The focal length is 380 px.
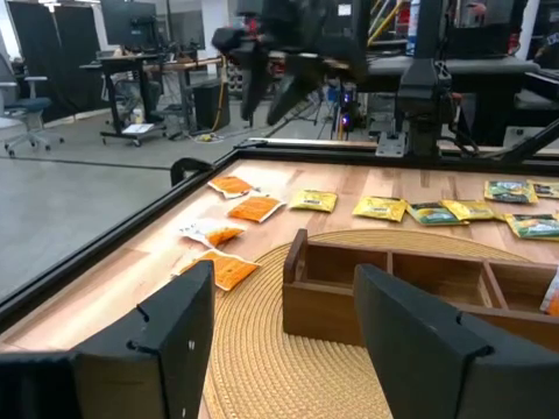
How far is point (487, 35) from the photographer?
3.634 feet

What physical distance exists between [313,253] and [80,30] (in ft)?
15.084

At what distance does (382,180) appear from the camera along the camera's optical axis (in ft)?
2.086

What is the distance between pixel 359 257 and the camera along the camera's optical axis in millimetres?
351

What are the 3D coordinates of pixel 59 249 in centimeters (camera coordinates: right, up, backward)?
(-117.3, -21.5, -193.1)

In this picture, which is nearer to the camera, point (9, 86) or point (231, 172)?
point (231, 172)

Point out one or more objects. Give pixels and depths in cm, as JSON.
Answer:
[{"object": "box", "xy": [440, 281], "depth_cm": 34.0}]

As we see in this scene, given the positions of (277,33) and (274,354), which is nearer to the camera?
(274,354)

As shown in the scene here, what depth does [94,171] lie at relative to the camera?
10.094ft

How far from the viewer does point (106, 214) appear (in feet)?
7.532

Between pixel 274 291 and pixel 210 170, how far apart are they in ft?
1.228

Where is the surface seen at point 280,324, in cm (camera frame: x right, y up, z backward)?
(0.0, -9.9, -32.5)

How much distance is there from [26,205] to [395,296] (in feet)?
9.846

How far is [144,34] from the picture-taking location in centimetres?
362.7

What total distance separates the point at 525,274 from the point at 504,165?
1.239 ft

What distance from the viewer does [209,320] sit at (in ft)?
0.300

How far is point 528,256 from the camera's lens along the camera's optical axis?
423 millimetres

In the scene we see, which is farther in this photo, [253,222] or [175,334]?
[253,222]
